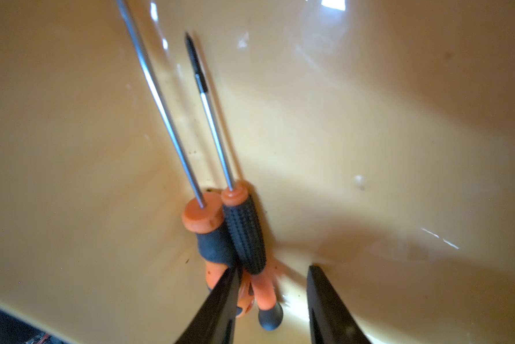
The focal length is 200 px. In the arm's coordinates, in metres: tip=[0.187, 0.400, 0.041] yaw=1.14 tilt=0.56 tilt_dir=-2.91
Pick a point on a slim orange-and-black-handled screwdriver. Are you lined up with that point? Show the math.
Slim orange-and-black-handled screwdriver: at (244, 233)
Going straight down, the gripper lands at: (279, 270)
Error right in the image ≈ -0.010 m
Error up in the image ≈ 0.023 m
Image right, in the arm's axes = (cos(yaw), sin(yaw)) = (cos(1.14), sin(1.14)) = (0.418, 0.909)
Image up, in the arm's axes = (-sin(yaw), cos(yaw)) = (-0.909, 0.418)
Move = error right × image right + error up × image up = -0.010 × (0.418, 0.909) + 0.023 × (-0.909, 0.418) = (-0.025, 0.001) m
Goal = tip + move = (0.187, 0.400) + (-0.025, 0.001) = (0.162, 0.401) m
Distance to move = √((-0.025)² + 0.001²) = 0.025 m
Lined up (within 0.02 m)? 0.025 ≥ 0.02, so no
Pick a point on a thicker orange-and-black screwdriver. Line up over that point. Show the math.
Thicker orange-and-black screwdriver: at (207, 220)
Going straight down, the gripper lands at: (279, 270)
Error right in the image ≈ -0.026 m
Error up in the image ≈ 0.029 m
Image right, in the arm's axes = (cos(yaw), sin(yaw)) = (cos(1.14), sin(1.14)) = (0.418, 0.909)
Image up, in the arm's axes = (-sin(yaw), cos(yaw)) = (-0.909, 0.418)
Move = error right × image right + error up × image up = -0.026 × (0.418, 0.909) + 0.029 × (-0.909, 0.418) = (-0.037, -0.012) m
Goal = tip + move = (0.187, 0.400) + (-0.037, -0.012) = (0.150, 0.388) m
Distance to move = √((-0.037)² + (-0.012)²) = 0.039 m
Lined up before the move (within 0.02 m)? 0.039 ≥ 0.02, so no
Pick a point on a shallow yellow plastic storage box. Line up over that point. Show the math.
Shallow yellow plastic storage box: at (390, 119)
Going straight down, the gripper lands at: (279, 270)
Error right in the image ≈ 0.044 m
Error up in the image ≈ 0.065 m
Image right, in the arm's axes = (cos(yaw), sin(yaw)) = (cos(1.14), sin(1.14)) = (0.418, 0.909)
Image up, in the arm's axes = (-sin(yaw), cos(yaw)) = (-0.909, 0.418)
Move = error right × image right + error up × image up = 0.044 × (0.418, 0.909) + 0.065 × (-0.909, 0.418) = (-0.041, 0.067) m
Goal = tip + move = (0.187, 0.400) + (-0.041, 0.067) = (0.146, 0.467) m
Distance to move = √((-0.041)² + 0.067²) = 0.079 m
Lined up before the move (within 0.02 m)? 0.079 ≥ 0.02, so no
